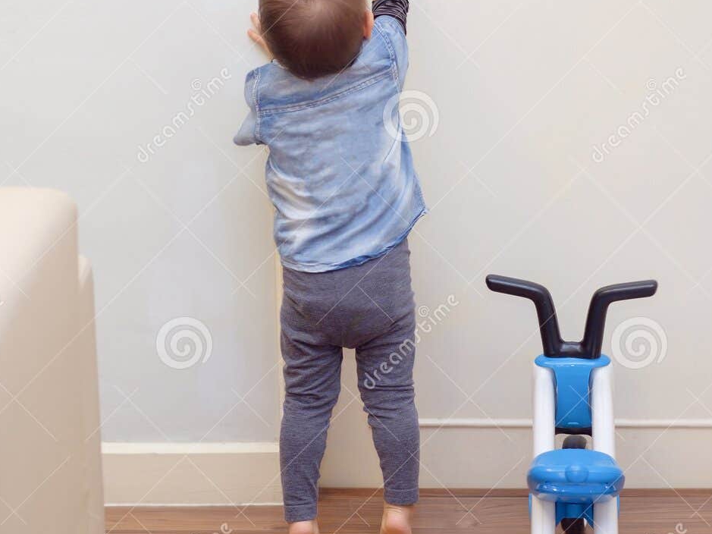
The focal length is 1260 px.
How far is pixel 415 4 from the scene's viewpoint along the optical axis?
218 cm

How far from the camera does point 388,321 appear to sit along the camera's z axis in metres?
2.07

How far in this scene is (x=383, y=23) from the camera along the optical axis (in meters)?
2.00

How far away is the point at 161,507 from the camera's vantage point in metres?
2.37

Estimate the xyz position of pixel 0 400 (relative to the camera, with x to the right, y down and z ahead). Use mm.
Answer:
(-314, 118, 1106)

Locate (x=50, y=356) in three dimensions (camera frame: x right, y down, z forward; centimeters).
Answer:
(-32, 9, 129)

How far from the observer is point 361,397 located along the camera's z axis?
225cm

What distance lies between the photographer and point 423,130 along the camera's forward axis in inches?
88.5

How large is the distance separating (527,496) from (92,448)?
1.09m

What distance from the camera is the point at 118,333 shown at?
231 centimetres

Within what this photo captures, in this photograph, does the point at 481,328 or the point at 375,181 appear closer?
the point at 375,181

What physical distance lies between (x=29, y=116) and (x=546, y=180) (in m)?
0.93

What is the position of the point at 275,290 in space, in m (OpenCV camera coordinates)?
(-0.15, 0.04, 2.29)

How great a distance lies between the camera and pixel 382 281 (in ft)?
6.69

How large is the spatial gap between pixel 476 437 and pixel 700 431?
41 centimetres

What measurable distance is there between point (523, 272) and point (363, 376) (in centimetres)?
37

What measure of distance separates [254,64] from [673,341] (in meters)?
0.91

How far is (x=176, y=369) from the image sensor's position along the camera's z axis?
91.7 inches

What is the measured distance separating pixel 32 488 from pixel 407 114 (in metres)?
1.19

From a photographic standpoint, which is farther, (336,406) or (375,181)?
(336,406)
